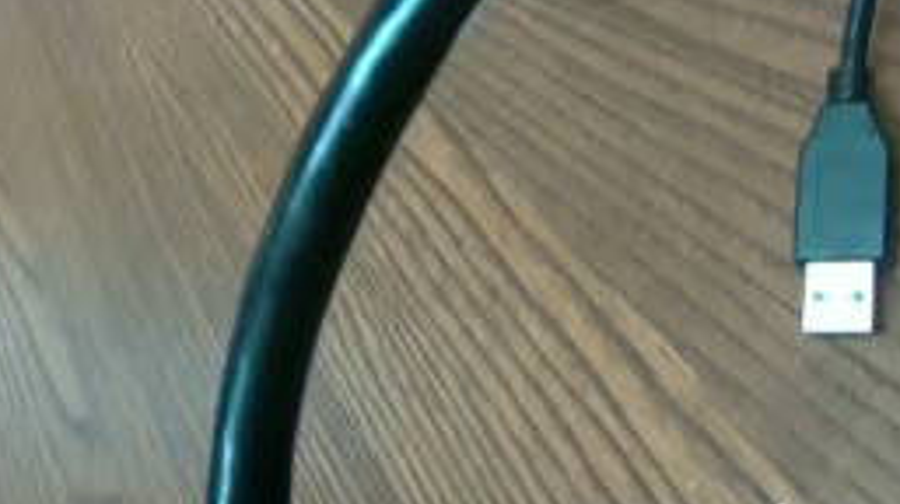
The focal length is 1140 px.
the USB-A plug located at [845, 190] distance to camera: 20 cm.
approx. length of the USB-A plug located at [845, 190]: 4 cm.
